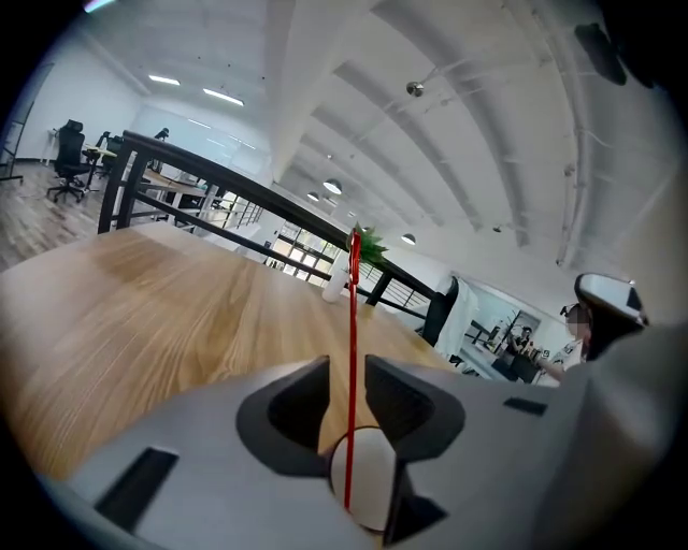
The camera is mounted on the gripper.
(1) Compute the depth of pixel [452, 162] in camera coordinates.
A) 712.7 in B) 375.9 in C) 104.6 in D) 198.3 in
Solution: C
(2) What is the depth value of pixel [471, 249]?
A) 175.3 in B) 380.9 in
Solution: A
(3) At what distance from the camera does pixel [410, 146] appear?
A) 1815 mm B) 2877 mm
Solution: B
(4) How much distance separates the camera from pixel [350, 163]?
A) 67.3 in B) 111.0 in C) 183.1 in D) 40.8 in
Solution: C
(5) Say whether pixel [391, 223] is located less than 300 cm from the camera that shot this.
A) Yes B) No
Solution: B
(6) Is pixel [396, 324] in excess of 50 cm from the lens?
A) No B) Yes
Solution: B
